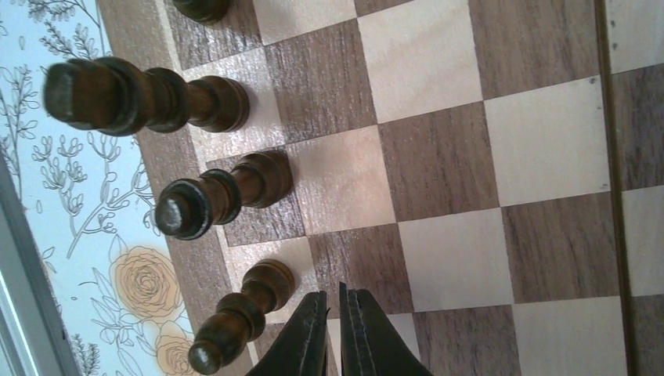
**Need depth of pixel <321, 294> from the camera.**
approx. 8.9 centimetres

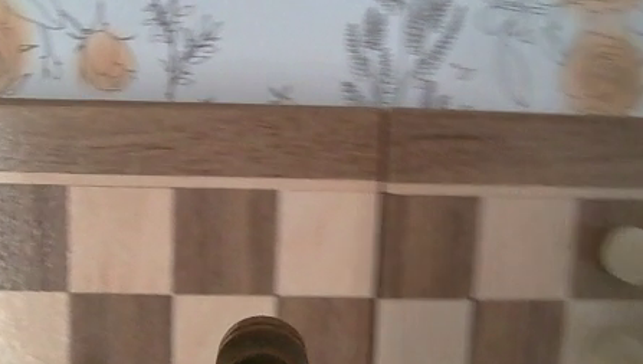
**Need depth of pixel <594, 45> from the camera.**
approx. 21.1 centimetres

